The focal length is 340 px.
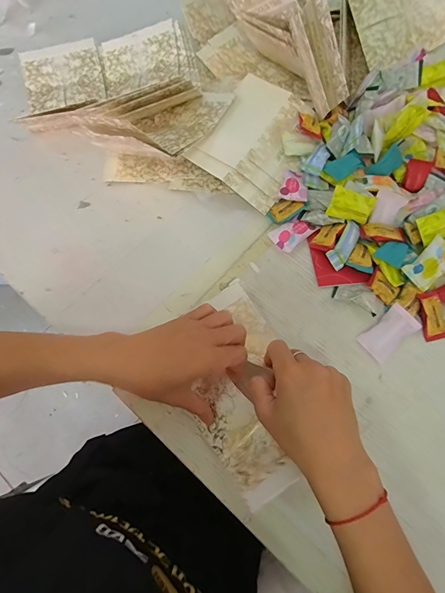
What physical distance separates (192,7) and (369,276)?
512 millimetres

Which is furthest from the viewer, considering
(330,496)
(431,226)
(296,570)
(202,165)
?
(202,165)

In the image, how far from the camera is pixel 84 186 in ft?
1.625

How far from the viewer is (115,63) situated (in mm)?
575

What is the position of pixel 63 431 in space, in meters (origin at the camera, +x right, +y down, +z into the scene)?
(-0.507, 0.431, 1.081)

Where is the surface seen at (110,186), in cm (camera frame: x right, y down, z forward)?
(-16.3, -16.0, 49.4)

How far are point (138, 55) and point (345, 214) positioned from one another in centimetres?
44.2

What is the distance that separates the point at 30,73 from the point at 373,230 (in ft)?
1.991

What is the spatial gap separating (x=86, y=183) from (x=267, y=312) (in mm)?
324

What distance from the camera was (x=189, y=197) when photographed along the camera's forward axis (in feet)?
1.582

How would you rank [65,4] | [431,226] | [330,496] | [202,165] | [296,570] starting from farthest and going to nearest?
[65,4], [202,165], [431,226], [296,570], [330,496]

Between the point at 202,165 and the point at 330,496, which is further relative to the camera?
the point at 202,165

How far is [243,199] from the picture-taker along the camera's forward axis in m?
0.470

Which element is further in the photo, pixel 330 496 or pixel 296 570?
pixel 296 570

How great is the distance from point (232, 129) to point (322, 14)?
164 millimetres

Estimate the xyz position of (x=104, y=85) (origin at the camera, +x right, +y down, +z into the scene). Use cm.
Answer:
(-19.9, -35.5, 57.2)

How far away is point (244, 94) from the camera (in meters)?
0.488

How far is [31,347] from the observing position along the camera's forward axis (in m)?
0.304

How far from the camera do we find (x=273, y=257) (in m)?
0.439

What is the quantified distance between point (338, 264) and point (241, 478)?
0.264 meters

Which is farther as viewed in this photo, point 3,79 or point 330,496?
point 3,79

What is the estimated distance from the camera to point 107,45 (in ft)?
1.914

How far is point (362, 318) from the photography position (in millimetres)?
400
